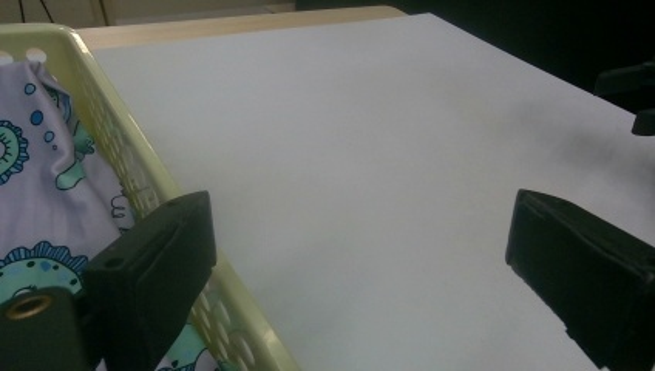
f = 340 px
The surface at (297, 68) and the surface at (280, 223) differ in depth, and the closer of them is the surface at (280, 223).
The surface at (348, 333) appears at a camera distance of 19 cm.
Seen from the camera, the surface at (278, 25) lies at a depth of 52 cm.
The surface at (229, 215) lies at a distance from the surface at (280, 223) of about 3 cm.
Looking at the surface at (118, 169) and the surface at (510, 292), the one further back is the surface at (510, 292).
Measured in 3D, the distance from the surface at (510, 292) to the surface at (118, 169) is 27 cm.
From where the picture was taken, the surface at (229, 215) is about 23 cm away.
